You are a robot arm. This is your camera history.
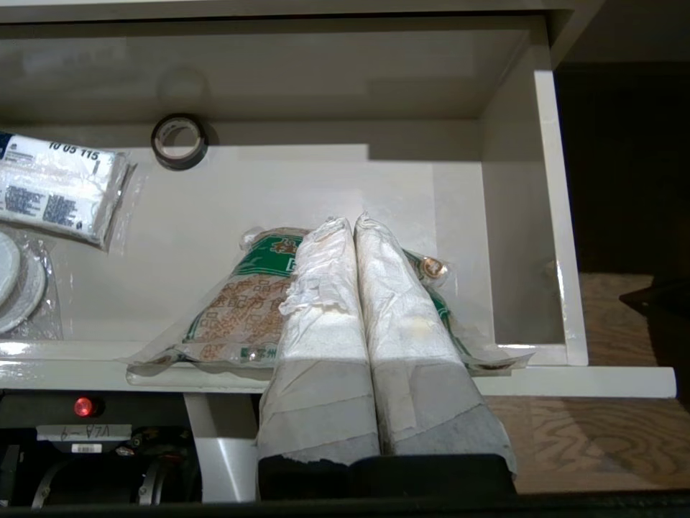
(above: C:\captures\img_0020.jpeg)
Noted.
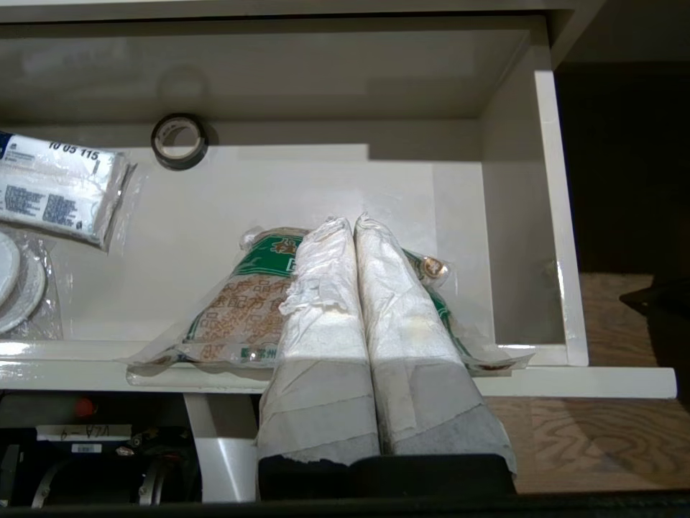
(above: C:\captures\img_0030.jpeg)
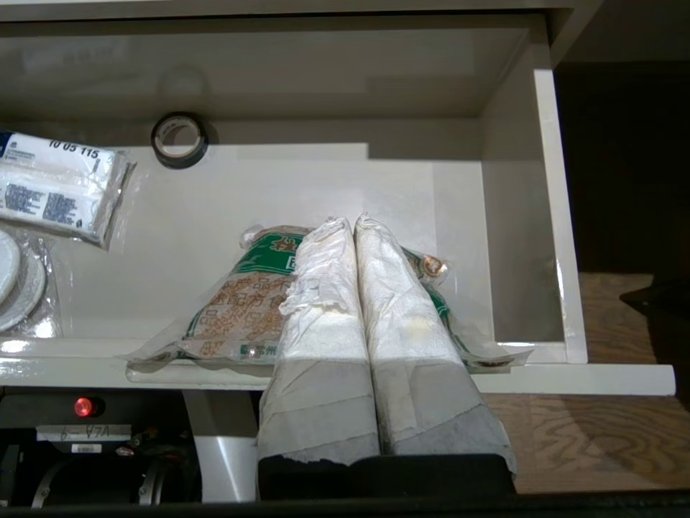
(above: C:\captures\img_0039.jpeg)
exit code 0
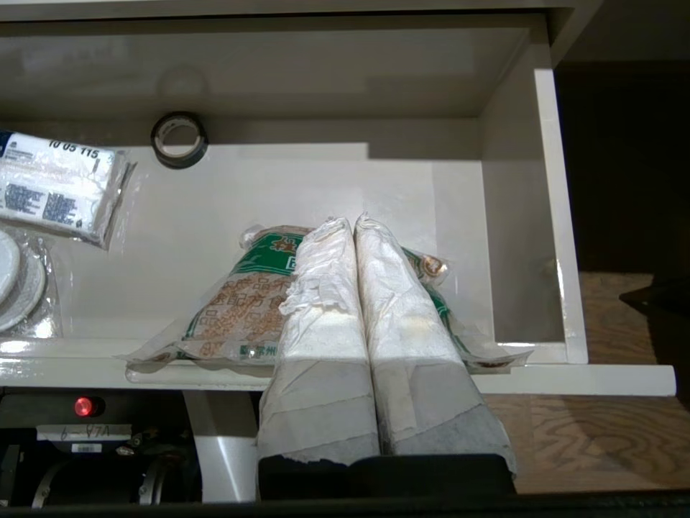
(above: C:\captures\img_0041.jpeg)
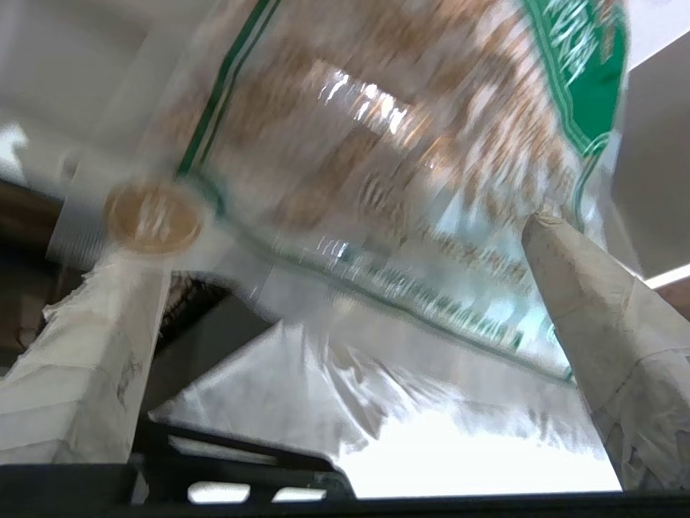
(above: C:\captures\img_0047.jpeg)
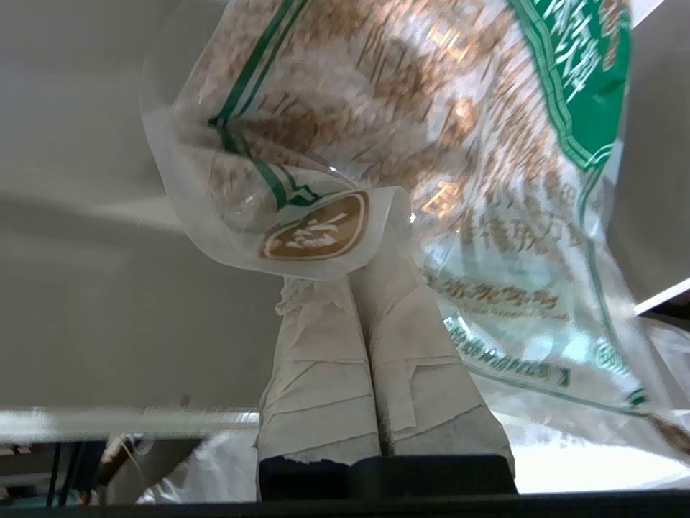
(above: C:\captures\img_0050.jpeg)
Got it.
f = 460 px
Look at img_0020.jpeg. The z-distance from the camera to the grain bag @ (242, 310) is 13 in.
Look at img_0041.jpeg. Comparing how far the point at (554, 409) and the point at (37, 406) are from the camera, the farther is the point at (554, 409).
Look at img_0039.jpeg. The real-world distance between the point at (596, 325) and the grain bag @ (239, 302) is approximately 32 in.
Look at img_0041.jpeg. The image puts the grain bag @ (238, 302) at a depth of 13 in.
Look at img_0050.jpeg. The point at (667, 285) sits 10 in from the camera.
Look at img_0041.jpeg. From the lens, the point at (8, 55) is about 16 in away.
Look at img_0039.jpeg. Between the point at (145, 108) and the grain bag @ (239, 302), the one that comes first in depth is the grain bag @ (239, 302).
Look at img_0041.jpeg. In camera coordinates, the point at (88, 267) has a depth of 19 in.
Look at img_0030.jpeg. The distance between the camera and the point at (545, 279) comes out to 15 in.
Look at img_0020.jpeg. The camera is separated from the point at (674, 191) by 38 in.
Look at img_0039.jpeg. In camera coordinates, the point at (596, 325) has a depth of 36 in.
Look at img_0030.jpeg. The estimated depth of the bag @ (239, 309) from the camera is 13 in.
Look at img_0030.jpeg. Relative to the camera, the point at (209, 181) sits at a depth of 20 in.
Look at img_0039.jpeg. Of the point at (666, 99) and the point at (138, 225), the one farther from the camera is the point at (666, 99).
